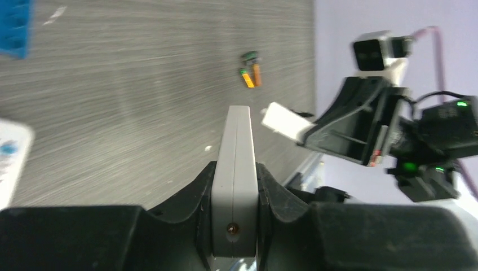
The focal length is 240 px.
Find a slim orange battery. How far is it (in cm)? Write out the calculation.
Location: (243, 70)
Opposite edges: (241, 68), (252, 87)
Size in pixels = √((252 − 241)² + (87 − 68)²) = 22 px
Real size ≈ 4.2 cm
Depth = focal length × real size / size in pixels = 240 × 4.2 / 22 = 45.8 cm
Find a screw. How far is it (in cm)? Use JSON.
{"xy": [233, 228], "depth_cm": 9.6}
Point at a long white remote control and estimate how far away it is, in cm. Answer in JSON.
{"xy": [17, 135], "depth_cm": 18.0}
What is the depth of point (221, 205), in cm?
9.4
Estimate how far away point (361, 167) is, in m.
0.811
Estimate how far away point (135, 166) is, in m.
0.284
